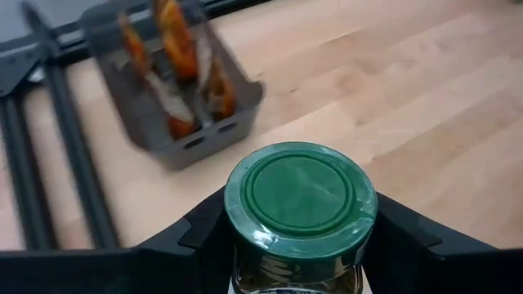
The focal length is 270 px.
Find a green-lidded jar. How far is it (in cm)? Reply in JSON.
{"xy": [300, 214], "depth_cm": 7.5}
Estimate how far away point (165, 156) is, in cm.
25.3
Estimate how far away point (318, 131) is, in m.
0.342
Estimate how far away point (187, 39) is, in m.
0.302
